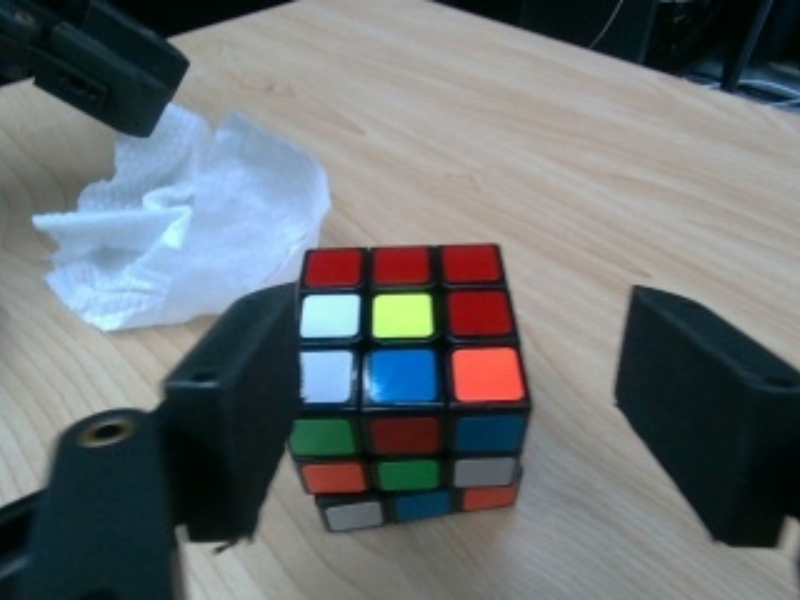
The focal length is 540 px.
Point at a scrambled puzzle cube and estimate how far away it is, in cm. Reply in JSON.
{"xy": [408, 428], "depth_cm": 12.4}
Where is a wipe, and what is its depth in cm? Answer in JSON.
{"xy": [191, 231], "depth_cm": 19.8}
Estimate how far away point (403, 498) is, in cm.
14.5
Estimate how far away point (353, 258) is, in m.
0.145
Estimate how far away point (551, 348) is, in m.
0.199
